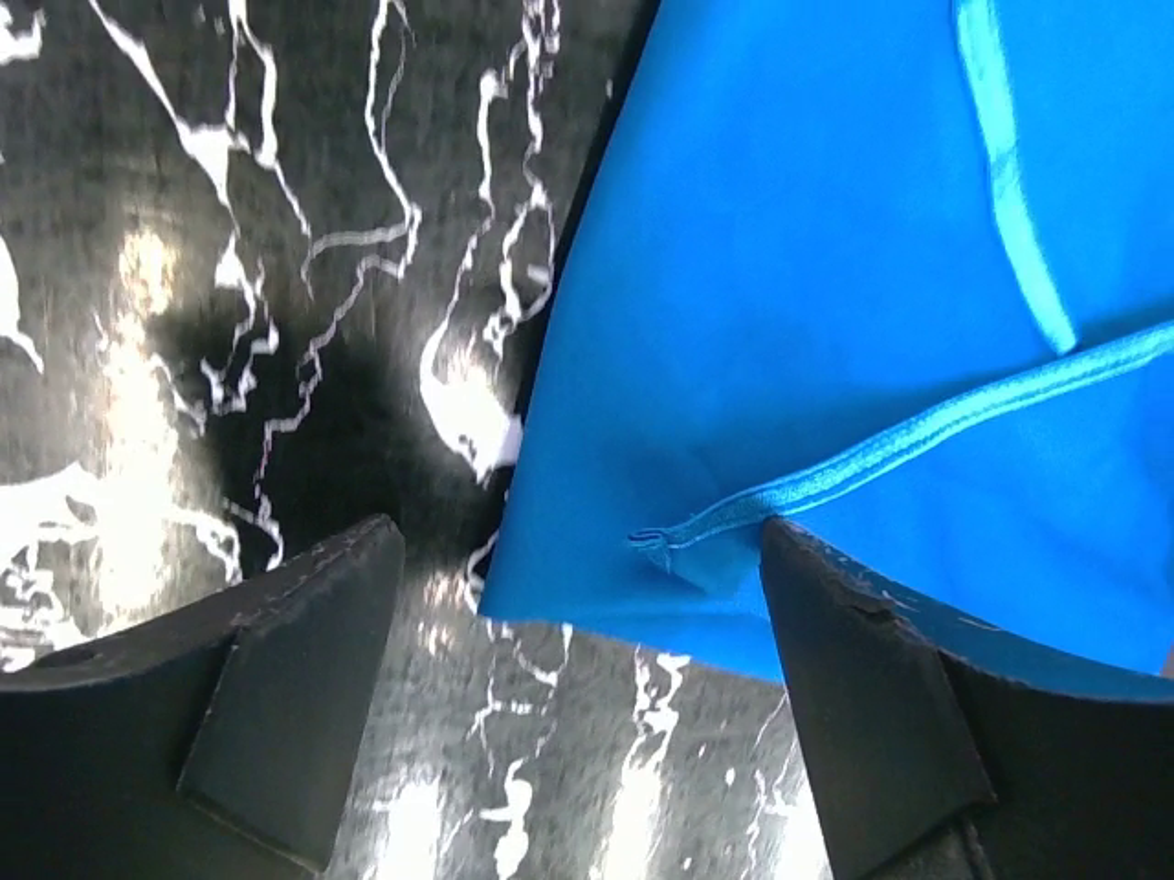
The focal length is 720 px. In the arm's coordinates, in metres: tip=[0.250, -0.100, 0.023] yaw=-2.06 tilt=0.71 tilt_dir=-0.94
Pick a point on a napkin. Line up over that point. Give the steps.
Napkin: at (826, 275)
Going straight down, the gripper lands at: (564, 523)
Offset right in the picture ≈ 0.063 m
Offset up in the picture ≈ 0.054 m
Picture right, in the arm's axes = (cos(yaw), sin(yaw)) = (cos(-2.06), sin(-2.06)) = (-0.470, -0.883)
Picture up, in the arm's axes = (-sin(yaw), cos(yaw)) = (0.883, -0.470)
Move = offset right · picture right + offset up · picture up = 0.063 · (-0.470, -0.883) + 0.054 · (0.883, -0.470) = (0.018, -0.081) m
Goal = tip + move = (0.250, -0.100) + (0.018, -0.081) = (0.268, -0.181) m
Length of the move = √(0.018² + (-0.081)²) = 0.083 m
Lined up to begin with (within 0.02 m)? 0.083 ≥ 0.02, so no
